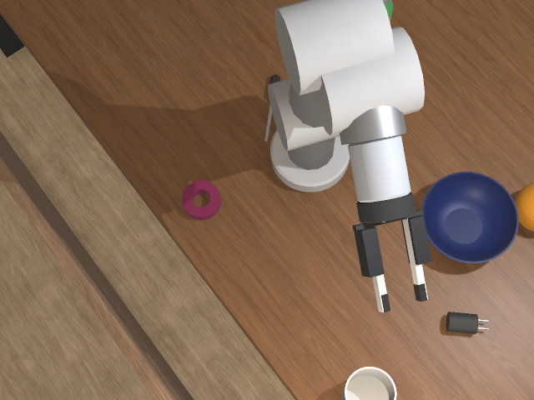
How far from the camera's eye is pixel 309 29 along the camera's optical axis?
903 mm

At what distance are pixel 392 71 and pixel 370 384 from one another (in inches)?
22.05

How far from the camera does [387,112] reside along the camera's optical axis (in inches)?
37.08

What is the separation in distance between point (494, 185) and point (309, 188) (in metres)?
0.302

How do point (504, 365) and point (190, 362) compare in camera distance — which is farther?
point (190, 362)

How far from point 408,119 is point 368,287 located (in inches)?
12.26

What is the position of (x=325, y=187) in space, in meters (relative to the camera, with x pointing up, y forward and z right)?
(0.020, 1.383, 0.099)

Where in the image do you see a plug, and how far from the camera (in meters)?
(463, 322), 1.283 meters

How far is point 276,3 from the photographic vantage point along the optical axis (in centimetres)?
151.9

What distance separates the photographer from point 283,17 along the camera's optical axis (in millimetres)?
911

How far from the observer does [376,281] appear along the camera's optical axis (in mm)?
977

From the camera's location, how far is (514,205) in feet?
4.329

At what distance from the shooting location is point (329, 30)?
2.965 ft

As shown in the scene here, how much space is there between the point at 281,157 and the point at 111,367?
947 mm

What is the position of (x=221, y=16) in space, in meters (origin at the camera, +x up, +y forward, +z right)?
(0.340, 1.513, -0.084)

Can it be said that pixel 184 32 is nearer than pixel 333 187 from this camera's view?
No

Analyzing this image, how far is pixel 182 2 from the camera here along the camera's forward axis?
1.525 meters

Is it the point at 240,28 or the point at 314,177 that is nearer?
the point at 314,177
